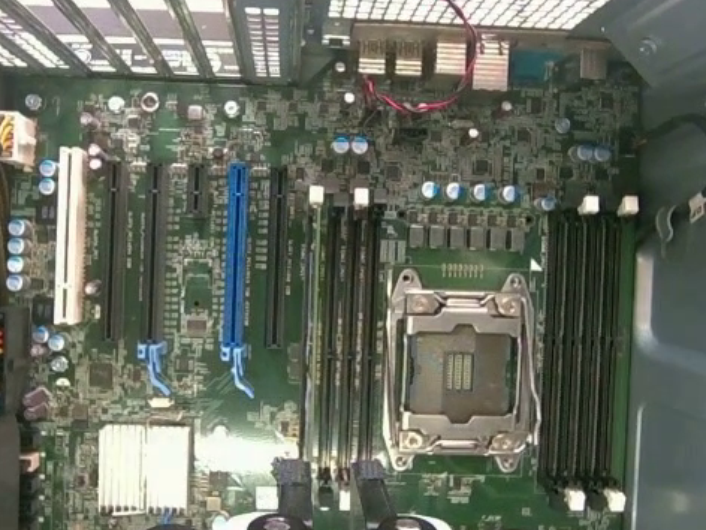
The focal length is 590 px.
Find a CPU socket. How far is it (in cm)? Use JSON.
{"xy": [459, 366], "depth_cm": 30.2}
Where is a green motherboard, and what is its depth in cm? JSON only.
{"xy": [317, 148], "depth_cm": 30.2}
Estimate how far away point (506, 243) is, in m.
0.302
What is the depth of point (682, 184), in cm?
27.4
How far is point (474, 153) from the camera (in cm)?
30.5
